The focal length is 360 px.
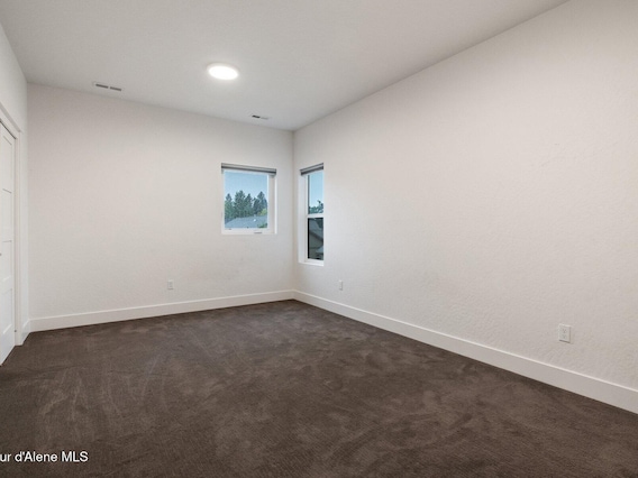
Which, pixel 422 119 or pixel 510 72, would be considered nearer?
pixel 510 72

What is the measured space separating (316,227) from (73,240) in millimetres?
3044

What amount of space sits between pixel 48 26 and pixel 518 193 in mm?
3828

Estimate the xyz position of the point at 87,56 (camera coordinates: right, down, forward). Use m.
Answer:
(-2.07, -1.64, 3.32)

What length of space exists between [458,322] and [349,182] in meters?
2.17

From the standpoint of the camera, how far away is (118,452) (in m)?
1.80

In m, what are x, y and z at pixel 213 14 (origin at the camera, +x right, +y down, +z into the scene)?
(-0.75, -1.62, 2.63)

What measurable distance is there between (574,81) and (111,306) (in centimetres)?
503

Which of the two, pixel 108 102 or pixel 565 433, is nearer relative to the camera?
pixel 565 433

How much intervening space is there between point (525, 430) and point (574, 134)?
1924 mm

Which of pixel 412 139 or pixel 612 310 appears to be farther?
pixel 412 139

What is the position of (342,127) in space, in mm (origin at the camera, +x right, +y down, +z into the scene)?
(303, -1440, 4640)

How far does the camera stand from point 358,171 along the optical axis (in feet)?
14.3

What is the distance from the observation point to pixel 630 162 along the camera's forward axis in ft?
7.02

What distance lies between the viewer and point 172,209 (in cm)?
476

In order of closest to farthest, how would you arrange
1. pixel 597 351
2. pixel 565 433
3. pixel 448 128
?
pixel 565 433, pixel 597 351, pixel 448 128

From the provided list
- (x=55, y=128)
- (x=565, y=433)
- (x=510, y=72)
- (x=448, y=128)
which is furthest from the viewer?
(x=55, y=128)

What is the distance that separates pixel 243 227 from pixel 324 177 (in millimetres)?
1435

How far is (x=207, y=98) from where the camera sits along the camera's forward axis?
4.30 meters

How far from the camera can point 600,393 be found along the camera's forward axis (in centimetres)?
227

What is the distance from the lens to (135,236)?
4.52 metres

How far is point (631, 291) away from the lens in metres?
2.15

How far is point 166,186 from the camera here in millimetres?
4720
